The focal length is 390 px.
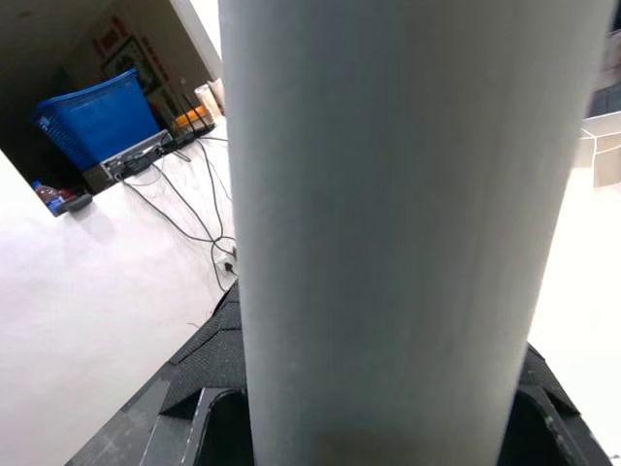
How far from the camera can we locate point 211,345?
2.70 inches

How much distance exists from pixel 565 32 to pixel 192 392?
68 millimetres

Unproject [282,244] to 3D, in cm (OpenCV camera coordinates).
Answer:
(-0.4, 0.2, 4.8)

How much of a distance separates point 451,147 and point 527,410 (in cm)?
4.8

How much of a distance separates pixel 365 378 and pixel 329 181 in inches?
1.05

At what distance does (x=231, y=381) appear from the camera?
0.201 ft

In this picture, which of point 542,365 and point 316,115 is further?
point 542,365

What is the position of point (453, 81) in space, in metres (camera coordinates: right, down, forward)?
(0.014, -0.014, 0.039)

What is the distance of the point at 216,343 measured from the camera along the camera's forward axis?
69mm

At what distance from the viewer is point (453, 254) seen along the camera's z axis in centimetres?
4.5

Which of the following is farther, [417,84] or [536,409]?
[536,409]

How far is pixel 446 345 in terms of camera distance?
0.164ft

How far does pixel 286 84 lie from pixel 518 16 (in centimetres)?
2.4

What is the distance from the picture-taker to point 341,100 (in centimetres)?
4.0

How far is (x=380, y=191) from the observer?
0.04 metres

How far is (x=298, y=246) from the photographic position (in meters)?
0.05

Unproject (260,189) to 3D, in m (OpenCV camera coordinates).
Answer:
(-0.007, -0.004, 0.048)

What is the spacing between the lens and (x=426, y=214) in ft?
0.14
